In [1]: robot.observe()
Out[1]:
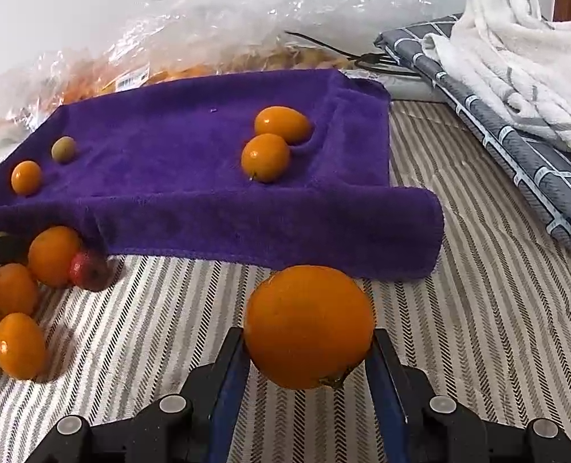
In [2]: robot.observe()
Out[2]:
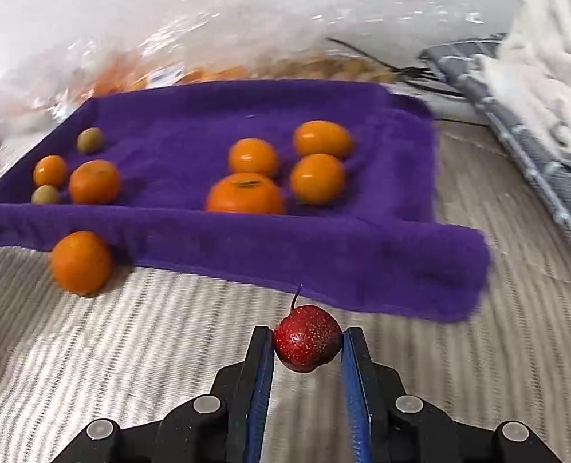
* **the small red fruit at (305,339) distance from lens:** 11 centimetres.
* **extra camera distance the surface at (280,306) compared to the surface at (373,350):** 2 centimetres.
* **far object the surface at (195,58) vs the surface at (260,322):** The surface at (195,58).
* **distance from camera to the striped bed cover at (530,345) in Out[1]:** 13 centimetres.
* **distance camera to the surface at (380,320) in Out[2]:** 16 centimetres.
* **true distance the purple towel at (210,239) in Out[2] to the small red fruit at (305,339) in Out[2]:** 9 centimetres.
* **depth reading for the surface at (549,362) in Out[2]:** 13 centimetres.
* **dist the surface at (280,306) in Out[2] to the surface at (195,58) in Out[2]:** 36 centimetres.
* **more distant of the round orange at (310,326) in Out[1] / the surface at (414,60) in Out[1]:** The surface at (414,60) in Out[1].
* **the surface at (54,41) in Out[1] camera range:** 44 centimetres.
